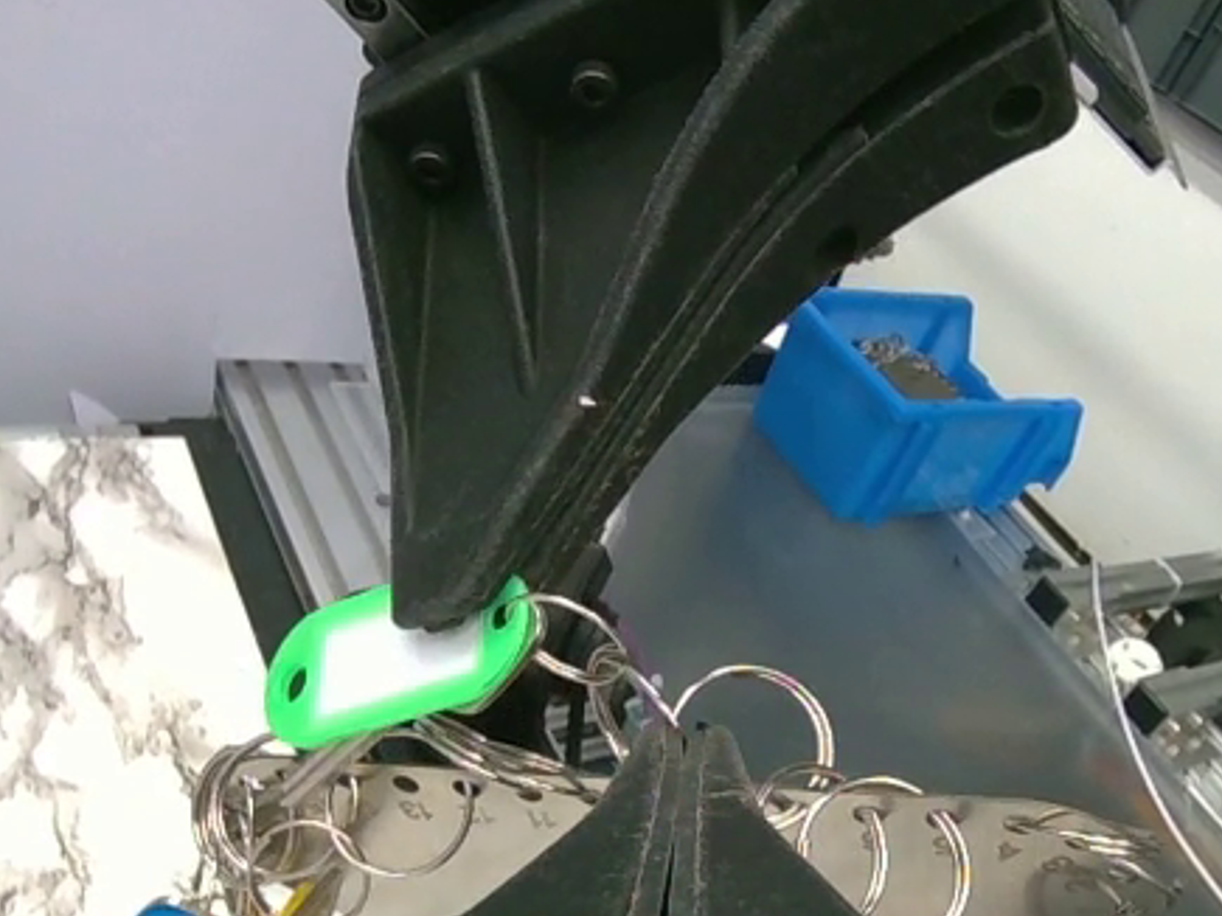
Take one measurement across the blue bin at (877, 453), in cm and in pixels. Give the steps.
Real size ≈ 25.4 cm
Edge pixels: (760, 400), (1079, 419)
Apparent size = √((1079 - 760)² + (419 - 400)²) = 320 px
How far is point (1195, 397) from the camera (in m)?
2.202
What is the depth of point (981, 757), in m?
0.688
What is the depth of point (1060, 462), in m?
0.919
